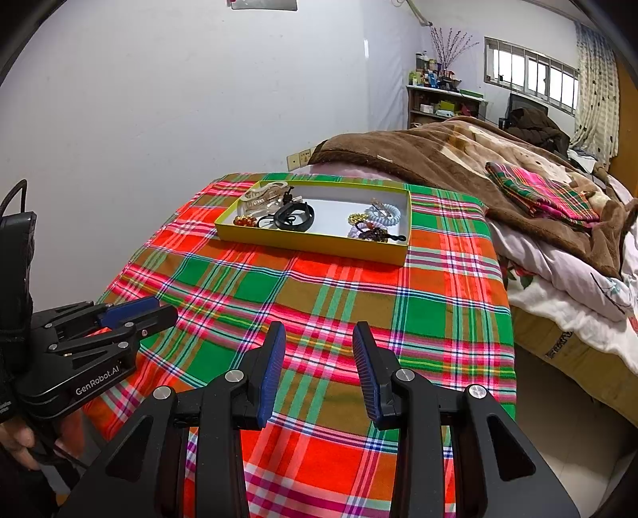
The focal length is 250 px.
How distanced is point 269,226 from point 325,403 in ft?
0.895

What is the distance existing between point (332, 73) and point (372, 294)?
1.471m

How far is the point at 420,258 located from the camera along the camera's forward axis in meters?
0.296

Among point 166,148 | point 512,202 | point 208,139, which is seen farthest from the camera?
point 208,139

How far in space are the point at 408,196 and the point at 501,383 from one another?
300 mm

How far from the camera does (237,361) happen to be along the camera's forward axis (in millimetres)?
216

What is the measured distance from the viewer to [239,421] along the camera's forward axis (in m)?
0.065

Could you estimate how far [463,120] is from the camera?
1226mm

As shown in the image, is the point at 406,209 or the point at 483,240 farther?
the point at 406,209

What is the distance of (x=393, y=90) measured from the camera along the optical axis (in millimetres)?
1605

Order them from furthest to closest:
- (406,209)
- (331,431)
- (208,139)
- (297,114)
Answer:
(297,114) → (208,139) → (406,209) → (331,431)

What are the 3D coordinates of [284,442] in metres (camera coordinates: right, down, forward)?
(-0.027, 0.140, 0.159)

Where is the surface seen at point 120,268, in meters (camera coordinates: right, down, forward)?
(-0.824, 0.004, 0.785)

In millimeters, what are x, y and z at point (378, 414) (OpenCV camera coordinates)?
(19, 47, 66)

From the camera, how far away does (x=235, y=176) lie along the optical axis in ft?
1.826

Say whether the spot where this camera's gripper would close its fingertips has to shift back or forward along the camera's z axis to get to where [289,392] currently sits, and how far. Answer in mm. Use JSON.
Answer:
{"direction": "forward", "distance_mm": 62}

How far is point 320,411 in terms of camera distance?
0.177 meters

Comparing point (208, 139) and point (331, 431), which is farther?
point (208, 139)

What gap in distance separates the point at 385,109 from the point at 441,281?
1.946m

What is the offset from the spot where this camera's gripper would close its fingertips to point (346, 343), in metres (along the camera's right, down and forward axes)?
(0.026, 0.036, 0.095)

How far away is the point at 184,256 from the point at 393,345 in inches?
12.55

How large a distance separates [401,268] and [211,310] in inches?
9.14

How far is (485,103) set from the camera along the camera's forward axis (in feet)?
5.004

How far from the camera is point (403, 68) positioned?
5.102ft

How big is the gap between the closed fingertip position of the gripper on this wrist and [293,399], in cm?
9.7

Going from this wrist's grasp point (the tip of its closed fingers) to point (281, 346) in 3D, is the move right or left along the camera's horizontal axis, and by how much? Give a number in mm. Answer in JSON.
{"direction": "left", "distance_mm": 18}

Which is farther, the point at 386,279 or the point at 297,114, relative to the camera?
the point at 297,114
